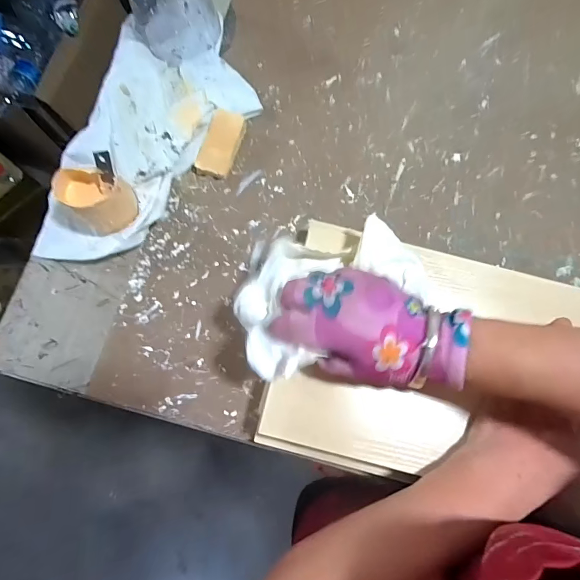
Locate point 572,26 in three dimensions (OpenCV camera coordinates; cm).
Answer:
(37.6, -35.1, 49.0)

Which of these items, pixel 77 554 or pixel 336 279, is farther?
pixel 77 554

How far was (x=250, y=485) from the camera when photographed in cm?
119.9

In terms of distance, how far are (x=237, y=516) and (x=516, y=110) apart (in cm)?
129.5

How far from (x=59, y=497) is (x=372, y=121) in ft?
4.941

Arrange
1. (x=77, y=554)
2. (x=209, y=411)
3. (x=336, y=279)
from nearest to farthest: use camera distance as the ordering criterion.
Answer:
(x=336, y=279)
(x=209, y=411)
(x=77, y=554)

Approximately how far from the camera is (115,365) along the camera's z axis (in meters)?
0.380

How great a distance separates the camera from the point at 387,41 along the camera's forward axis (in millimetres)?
473

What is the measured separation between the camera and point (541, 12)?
495mm

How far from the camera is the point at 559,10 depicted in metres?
0.494

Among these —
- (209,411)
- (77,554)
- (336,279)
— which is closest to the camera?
(336,279)

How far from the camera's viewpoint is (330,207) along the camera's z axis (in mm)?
417

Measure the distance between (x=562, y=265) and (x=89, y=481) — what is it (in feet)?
4.817

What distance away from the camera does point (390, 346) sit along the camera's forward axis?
26.2 centimetres

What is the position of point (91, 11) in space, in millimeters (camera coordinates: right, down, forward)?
(-540, -760, 1004)

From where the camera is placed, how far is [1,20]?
3.153ft

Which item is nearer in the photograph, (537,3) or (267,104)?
(267,104)

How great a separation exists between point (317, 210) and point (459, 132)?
7.91 inches

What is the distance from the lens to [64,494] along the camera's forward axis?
49.41 inches

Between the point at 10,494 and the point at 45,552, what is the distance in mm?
229

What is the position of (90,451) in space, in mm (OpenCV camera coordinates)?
(-681, 553, 1259)

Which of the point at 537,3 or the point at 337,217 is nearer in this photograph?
the point at 337,217

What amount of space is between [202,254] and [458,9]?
46.5 cm
